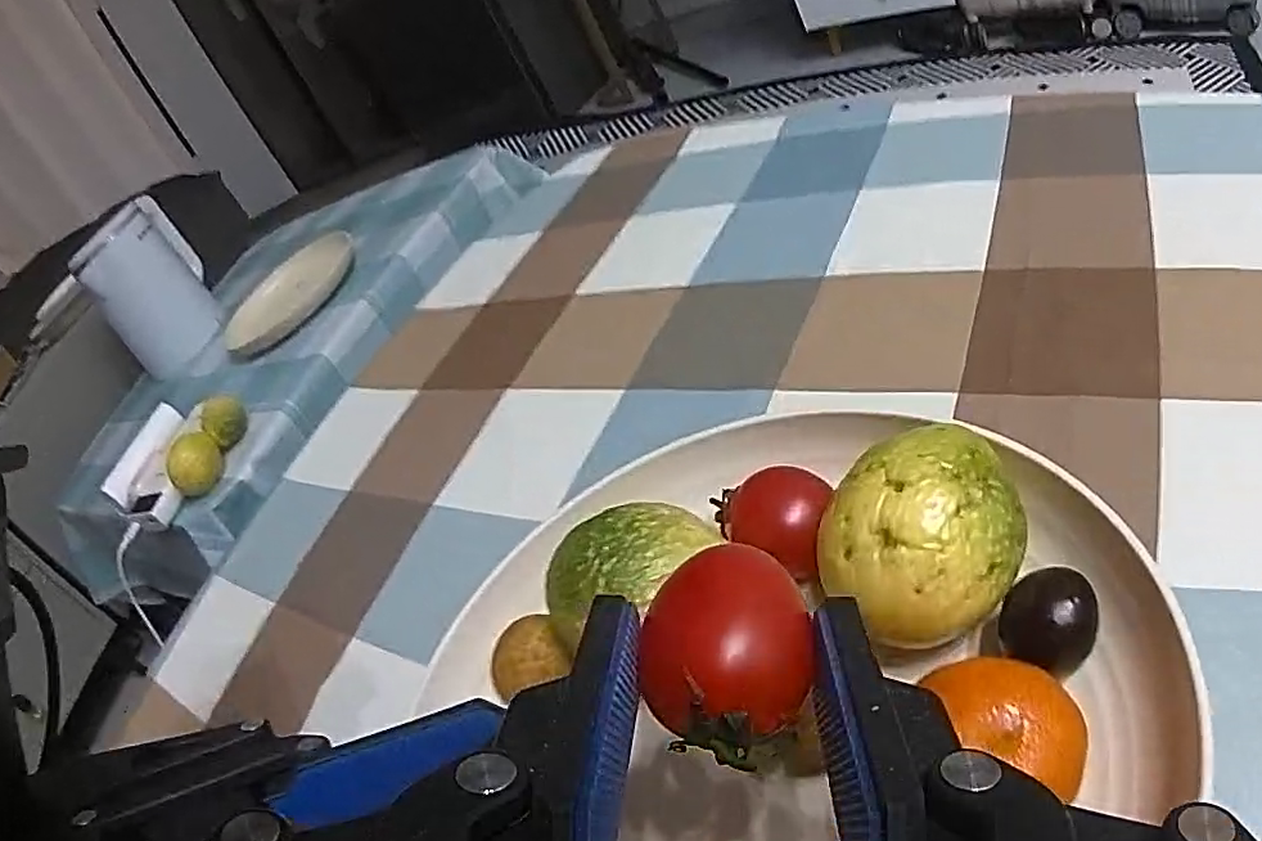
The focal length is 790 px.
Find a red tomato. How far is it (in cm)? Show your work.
Position in the image: (724, 630)
Endpoints: (676, 733), (781, 566)
Apparent size = sqrt((781 - 676)^2 + (733 - 566)^2) = 197 px
Actual size ≈ 3.1 cm
Depth = focal length * actual size / apparent size = 790 * 3.1 / 197 = 12.4 cm
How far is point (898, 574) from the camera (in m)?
0.160
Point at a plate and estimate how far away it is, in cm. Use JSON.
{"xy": [302, 282], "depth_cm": 80.5}
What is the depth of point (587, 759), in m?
0.083
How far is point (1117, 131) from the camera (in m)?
0.311
